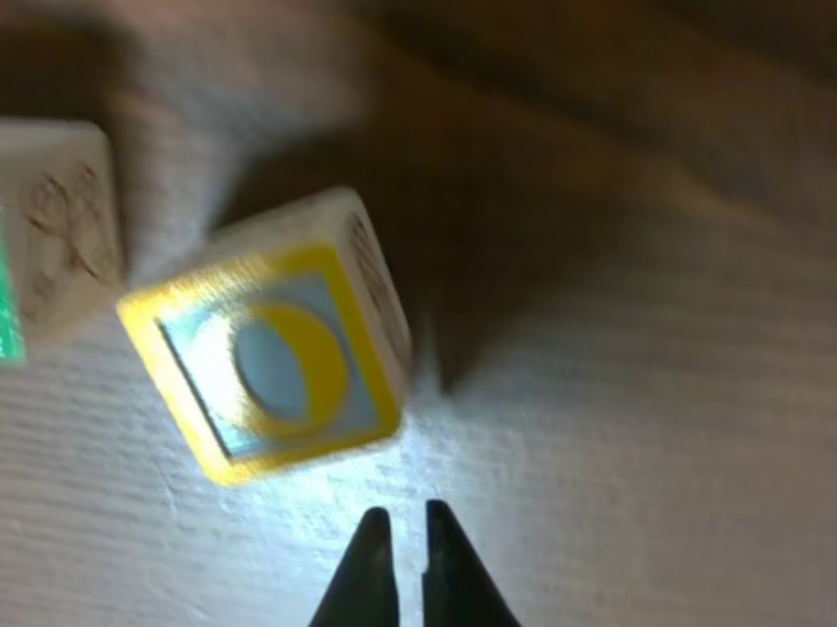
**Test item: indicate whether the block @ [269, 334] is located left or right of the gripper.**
left

